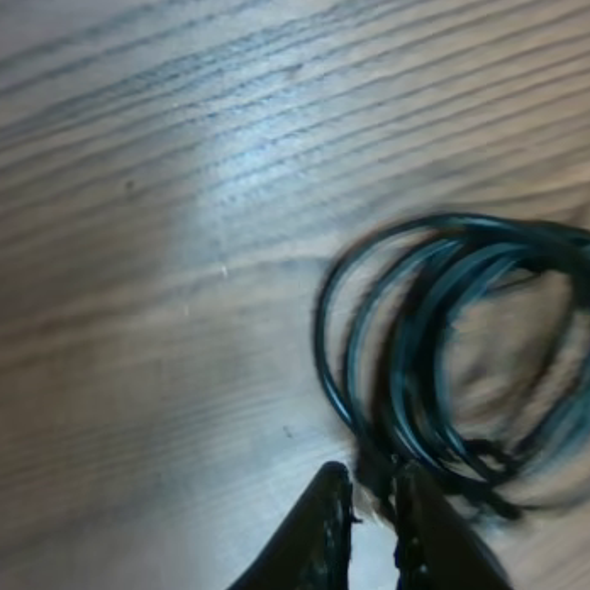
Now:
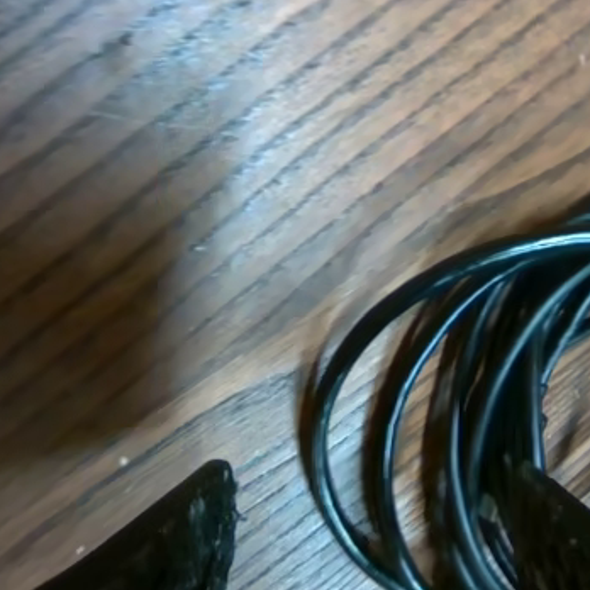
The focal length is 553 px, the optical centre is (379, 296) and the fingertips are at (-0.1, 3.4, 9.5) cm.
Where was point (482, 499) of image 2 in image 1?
[409, 373]
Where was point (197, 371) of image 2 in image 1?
[276, 237]
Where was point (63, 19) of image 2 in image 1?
[276, 50]
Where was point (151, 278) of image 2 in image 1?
[272, 180]
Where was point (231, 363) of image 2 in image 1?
[294, 241]
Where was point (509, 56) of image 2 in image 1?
[487, 131]
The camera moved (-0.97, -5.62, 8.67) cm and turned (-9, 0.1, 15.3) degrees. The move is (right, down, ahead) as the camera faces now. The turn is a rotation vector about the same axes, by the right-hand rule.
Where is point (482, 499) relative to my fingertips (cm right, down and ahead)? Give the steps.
In image 1: (409, 373)
Lens distortion: small
With the camera's turn undone = (409, 373) rotated by (9, -0.1, -15.3) degrees = (415, 276)
Shift in y = 276 - 499 = -223 px
Pixels from centre = 276 - 296 = -20 px
Depth = (focal length · move down - pixels from centre · move ahead) / shift = (553 · (-5.62) - (-20) · 8.67) / (-223) = (-3107.86 - (-173.4)) / (-223) = -2934.46 / (-223) = 13.2 cm
Right of the camera = (x - centre x) · depth / focal length = (482 - 379) · 13.2 / 553 = 2.5 cm
Down from the camera = (y - centre y) · depth / focal length = (499 - 296) · 13.2 / 553 = 4.8 cm
From the fingertips = (right, down, depth) - fingertips = (2.5, 4.8, 13.2) - (-0.1, 3.4, 9.5) = (2.6, 1.4, 3.7) cm
Is that point where the fingertips would close? no
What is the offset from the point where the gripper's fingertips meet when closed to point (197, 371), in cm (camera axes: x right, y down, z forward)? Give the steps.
In image 1: (276, 237)
Lens distortion: small
With the camera's turn undone = (276, 237) rotated by (9, -0.1, -15.3) degrees = (248, 179)
Shift in y = 179 - 371 = -192 px
Pixels from centre = 179 - 296 = -117 px
Depth = (focal length · move down - pixels from centre · move ahead) / shift = (553 · (-5.62) - (-117) · 8.67) / (-192) = (-3107.86 - (-1014.39)) / (-192) = -2093.47 / (-192) = 10.9 cm
Right of the camera = (x - centre x) · depth / focal length = (197 - 379) · 10.9 / 553 = -3.6 cm
Down from the camera = (y - centre y) · depth / focal length = (371 - 296) · 10.9 / 553 = 1.5 cm
From the fingertips = (right, down, depth) - fingertips = (-3.6, 1.5, 10.9) - (-0.1, 3.4, 9.5) = (-3.5, -1.9, 1.4) cm
Is that point where the fingertips would close? no
